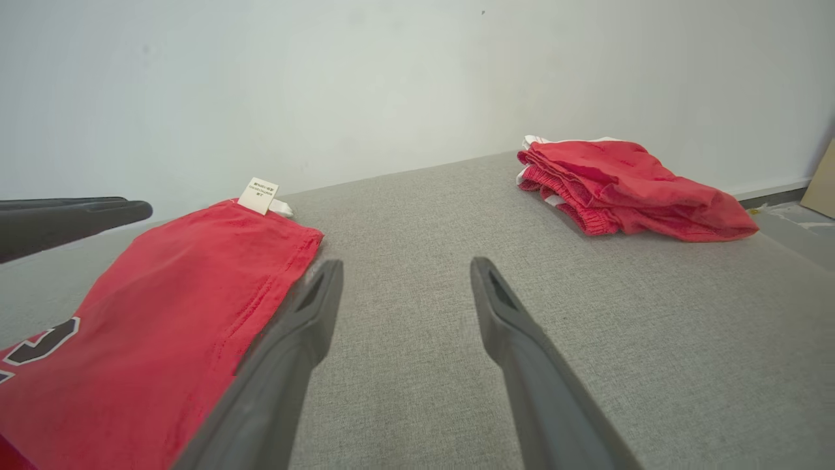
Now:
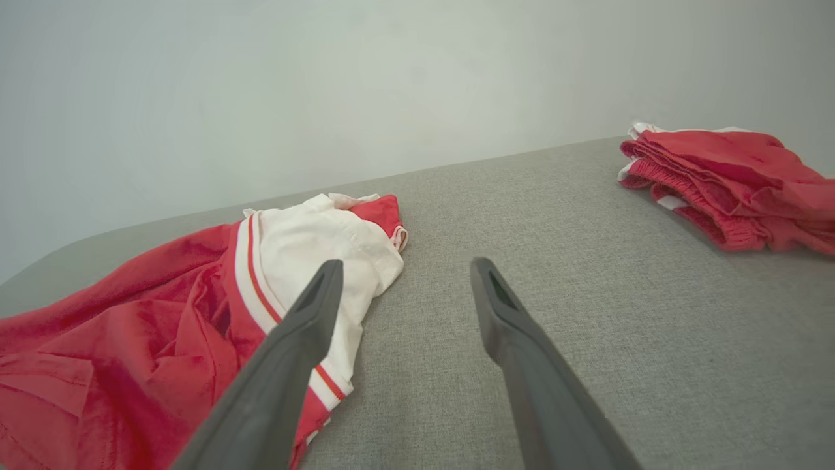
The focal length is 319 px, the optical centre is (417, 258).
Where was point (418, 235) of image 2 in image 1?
[346, 236]
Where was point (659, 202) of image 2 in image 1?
[546, 201]
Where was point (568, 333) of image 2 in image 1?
[459, 306]
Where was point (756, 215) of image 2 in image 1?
[607, 206]
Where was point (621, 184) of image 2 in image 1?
[519, 187]
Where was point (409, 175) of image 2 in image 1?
[346, 184]
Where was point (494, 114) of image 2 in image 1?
[426, 129]
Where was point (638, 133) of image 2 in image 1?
[529, 144]
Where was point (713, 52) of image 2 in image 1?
[610, 74]
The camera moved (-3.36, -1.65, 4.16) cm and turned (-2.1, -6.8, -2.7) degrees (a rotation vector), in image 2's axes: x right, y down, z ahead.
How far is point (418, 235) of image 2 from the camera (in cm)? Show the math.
In image 1: (346, 236)
Lens distortion: small
With the camera's turn undone = (346, 236) rotated by (2.1, 6.8, 2.7) degrees = (386, 222)
Shift in x = 386 - 418 = -32 px
Pixels from centre = 386 - 417 = -31 px
Depth = (focal length * move right - pixels from centre * move ahead) / shift = (319 * (-3.36) - (-31) * 4.16) / (-32) = (-1071.84 - (-128.96)) / (-32) = -942.88 / (-32) = 29.5 cm
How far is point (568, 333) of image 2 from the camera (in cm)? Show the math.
In image 1: (459, 306)
Lens distortion: small
With the camera's turn undone = (459, 306) rotated by (2.1, 6.8, 2.7) degrees = (496, 298)
Shift in x = 496 - 568 = -72 px
Pixels from centre = 496 - 417 = 79 px
Depth = (focal length * move right - pixels from centre * move ahead) / shift = (319 * (-3.36) - 79 * 4.16) / (-72) = (-1071.84 - 328.64) / (-72) = -1400.48 / (-72) = 19.5 cm
